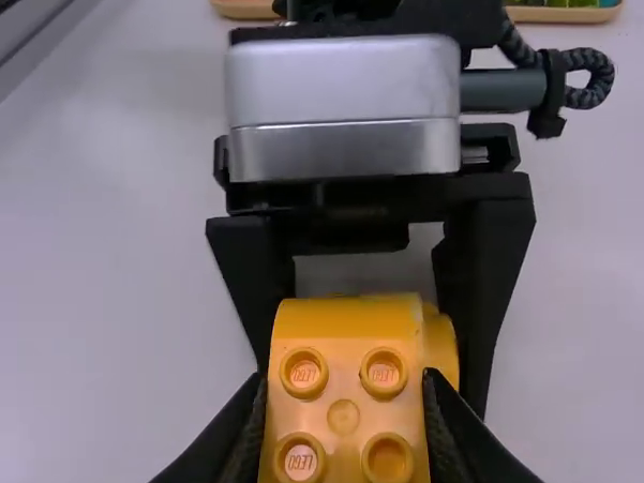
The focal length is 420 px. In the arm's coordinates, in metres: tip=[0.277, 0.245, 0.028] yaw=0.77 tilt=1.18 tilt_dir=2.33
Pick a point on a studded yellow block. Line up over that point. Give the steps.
Studded yellow block: pixel (345, 416)
Spot straight below the gripper: (347, 394)
Offset right in the image ~ -0.001 m
Offset up in the image ~ -0.008 m
Image right, in the arm's axes = (cos(yaw), sin(yaw)) = (cos(0.77), sin(0.77)) = (0.718, 0.696)
Image up, in the arm's axes = (-sin(yaw), cos(yaw)) = (-0.696, 0.718)
Move = offset right * image right + offset up * image up = -0.001 * (0.718, 0.696) + (-0.008) * (-0.696, 0.718) = (0.005, -0.006) m
Goal = tip + move = (0.277, 0.245) + (0.005, -0.006) = (0.282, 0.239) m
Length of the move = sqrt(0.005**2 + (-0.006)**2) = 0.008 m
Lined up before the move (within 0.02 m)? 0.008 < 0.02, so yes
